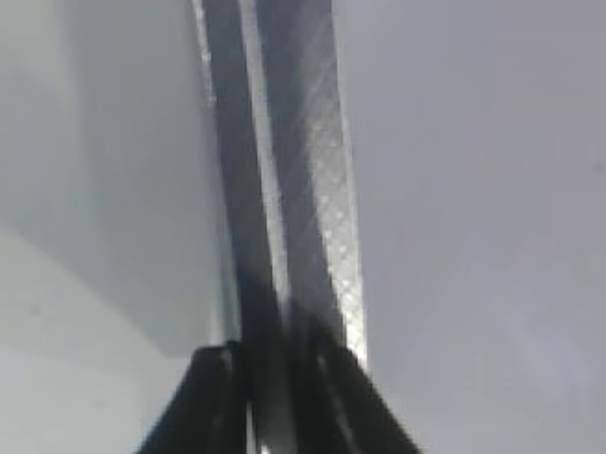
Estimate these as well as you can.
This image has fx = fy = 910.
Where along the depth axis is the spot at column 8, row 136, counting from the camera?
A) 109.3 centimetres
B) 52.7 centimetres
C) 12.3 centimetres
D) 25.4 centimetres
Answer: C) 12.3 centimetres
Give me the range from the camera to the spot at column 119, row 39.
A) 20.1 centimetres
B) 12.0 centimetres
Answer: B) 12.0 centimetres
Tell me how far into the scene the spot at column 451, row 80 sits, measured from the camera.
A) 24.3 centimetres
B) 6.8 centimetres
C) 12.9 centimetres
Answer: C) 12.9 centimetres
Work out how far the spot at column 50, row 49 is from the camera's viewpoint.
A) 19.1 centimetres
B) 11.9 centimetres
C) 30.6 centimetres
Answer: B) 11.9 centimetres
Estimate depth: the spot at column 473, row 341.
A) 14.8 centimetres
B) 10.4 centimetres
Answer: A) 14.8 centimetres
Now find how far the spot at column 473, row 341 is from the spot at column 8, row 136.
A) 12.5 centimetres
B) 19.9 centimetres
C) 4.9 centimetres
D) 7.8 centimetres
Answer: D) 7.8 centimetres
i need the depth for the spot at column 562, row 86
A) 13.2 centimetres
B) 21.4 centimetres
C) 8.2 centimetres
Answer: A) 13.2 centimetres
